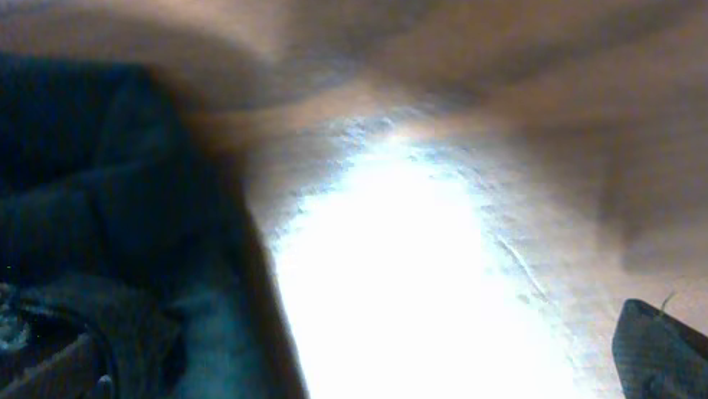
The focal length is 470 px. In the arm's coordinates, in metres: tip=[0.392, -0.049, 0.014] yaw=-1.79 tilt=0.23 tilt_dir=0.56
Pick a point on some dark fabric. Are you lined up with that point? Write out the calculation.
Dark fabric: at (74, 186)
Going straight down, the gripper lands at: (400, 272)
Error right in the image ≈ -0.079 m
Error up in the image ≈ 0.023 m
Image right, in the arm's axes = (cos(yaw), sin(yaw)) = (cos(-1.79), sin(-1.79)) = (-0.217, -0.976)
Image up, in the arm's axes = (-sin(yaw), cos(yaw)) = (0.976, -0.217)
Move = error right × image right + error up × image up = -0.079 × (-0.217, -0.976) + 0.023 × (0.976, -0.217) = (0.040, 0.072) m
Goal = tip + move = (0.392, -0.049) + (0.040, 0.072) = (0.432, 0.023) m
Distance to move = √(0.040² + 0.072²) = 0.082 m
Lined up (within 0.02 m)? 0.082 ≥ 0.02, so no
